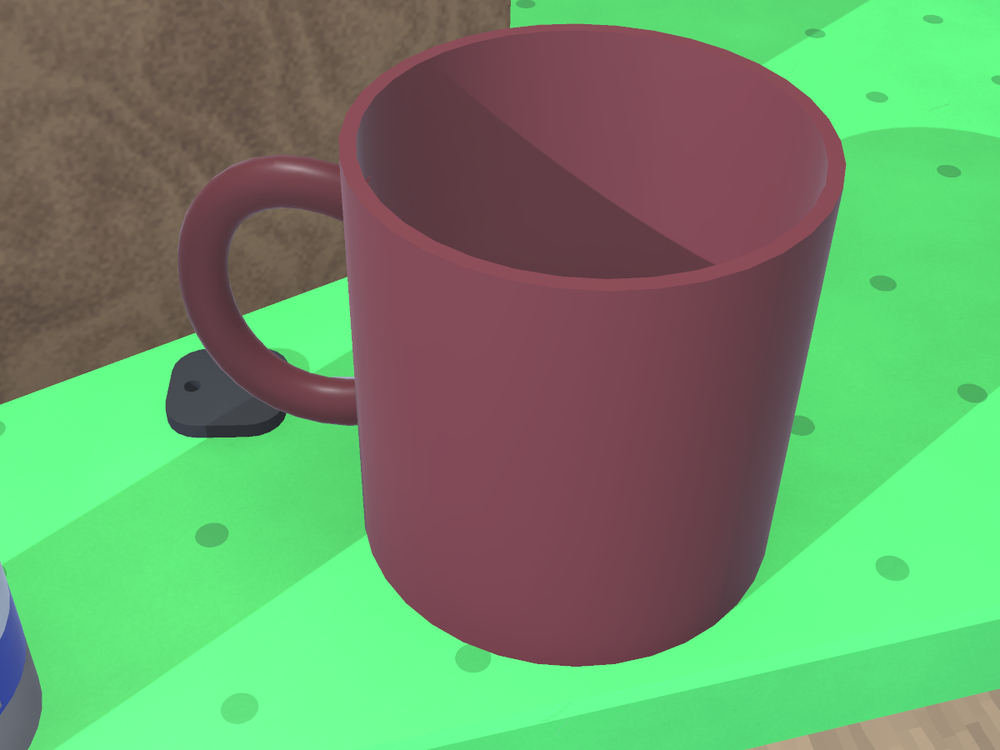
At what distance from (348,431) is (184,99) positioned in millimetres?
83

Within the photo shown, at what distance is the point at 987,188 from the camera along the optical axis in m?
0.40

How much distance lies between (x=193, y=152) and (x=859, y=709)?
19.0cm

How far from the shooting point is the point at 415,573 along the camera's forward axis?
266 millimetres

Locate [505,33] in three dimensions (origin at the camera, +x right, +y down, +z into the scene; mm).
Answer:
(1, -67, 267)

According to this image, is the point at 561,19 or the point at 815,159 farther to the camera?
the point at 561,19

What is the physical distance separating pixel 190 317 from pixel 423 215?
52 millimetres

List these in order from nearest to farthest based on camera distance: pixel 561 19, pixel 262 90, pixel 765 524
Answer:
pixel 765 524, pixel 262 90, pixel 561 19

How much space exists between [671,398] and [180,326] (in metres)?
0.16

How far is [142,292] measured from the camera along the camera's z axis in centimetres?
32.4

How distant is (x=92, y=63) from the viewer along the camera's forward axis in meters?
0.28

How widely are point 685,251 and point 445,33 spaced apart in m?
0.09

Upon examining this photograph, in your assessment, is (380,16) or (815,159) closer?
(815,159)

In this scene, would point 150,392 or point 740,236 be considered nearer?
point 740,236

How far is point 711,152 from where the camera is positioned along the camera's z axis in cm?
27.5

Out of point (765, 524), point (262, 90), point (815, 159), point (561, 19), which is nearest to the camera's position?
point (815, 159)

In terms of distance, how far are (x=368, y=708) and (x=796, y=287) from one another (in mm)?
111

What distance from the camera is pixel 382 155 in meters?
0.26

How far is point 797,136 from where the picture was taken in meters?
0.25

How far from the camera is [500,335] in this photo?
0.21 meters

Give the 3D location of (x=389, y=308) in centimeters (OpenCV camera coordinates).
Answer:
(-1.8, -1.1, 22.7)

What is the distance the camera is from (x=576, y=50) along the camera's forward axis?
27.2 cm

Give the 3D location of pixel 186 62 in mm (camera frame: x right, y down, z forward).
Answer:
(-68, -68, 296)
